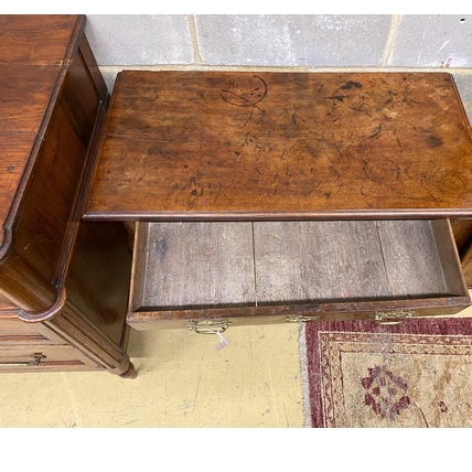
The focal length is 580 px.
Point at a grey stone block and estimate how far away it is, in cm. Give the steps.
Position in the image: (293, 41)
Opposite edges: (199, 39), (386, 41)
Apparent span = sqrt((386 - 199)^2 + (41 - 39)^2) = 187 px
Real span ≈ 41.3 cm
Depth = focal length * real span / apparent span = 580 * 41.3 / 187 = 128.1 cm
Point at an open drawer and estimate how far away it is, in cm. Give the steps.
Position in the image: (292, 272)
Opposite edges: (133, 276), (458, 269)
Apparent span = sqrt((458 - 133)^2 + (276 - 269)^2) = 325 px
Real span ≈ 73.2 cm
Depth = focal length * real span / apparent span = 580 * 73.2 / 325 = 130.6 cm
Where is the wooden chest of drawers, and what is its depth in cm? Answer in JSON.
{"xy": [289, 194], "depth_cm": 113.2}
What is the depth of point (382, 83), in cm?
129.2
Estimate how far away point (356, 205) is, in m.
1.125
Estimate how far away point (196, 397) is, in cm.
156.8
